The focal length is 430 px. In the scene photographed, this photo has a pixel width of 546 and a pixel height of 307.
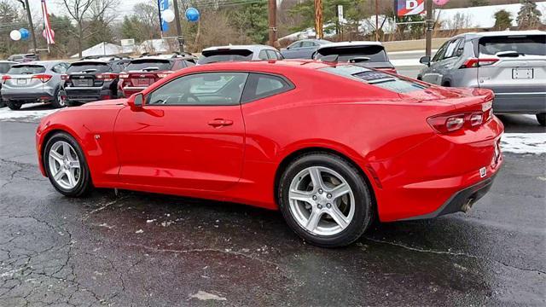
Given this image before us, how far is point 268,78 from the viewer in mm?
3623

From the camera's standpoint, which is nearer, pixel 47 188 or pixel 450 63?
pixel 47 188

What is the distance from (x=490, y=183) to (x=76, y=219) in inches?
141

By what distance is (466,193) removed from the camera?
2.97m

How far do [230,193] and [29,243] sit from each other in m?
1.72

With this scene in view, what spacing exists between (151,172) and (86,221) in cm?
75

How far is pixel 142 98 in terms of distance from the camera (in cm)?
411

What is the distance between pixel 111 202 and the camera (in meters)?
4.52

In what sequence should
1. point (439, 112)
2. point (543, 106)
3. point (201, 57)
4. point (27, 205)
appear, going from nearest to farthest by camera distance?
point (439, 112) < point (27, 205) < point (543, 106) < point (201, 57)

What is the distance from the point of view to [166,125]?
3883mm

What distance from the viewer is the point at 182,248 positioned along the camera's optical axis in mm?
3398

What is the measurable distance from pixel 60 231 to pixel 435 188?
3145 millimetres

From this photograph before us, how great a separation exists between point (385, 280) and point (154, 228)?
80.6 inches

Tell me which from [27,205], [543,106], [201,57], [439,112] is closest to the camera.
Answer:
[439,112]

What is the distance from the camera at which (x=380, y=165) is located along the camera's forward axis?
3.01m

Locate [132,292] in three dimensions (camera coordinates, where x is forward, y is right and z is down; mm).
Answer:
(2789, -907, 902)

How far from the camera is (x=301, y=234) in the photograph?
3.39 m

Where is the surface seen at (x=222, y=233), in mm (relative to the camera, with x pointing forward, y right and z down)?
(3658, -430, 676)

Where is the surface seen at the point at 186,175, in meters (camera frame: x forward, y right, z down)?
(3.85, -0.77, 0.19)

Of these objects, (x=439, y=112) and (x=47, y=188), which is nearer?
(x=439, y=112)

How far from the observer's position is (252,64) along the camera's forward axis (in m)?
3.80

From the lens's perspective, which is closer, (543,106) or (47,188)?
(47,188)

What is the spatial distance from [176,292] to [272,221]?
4.27 feet
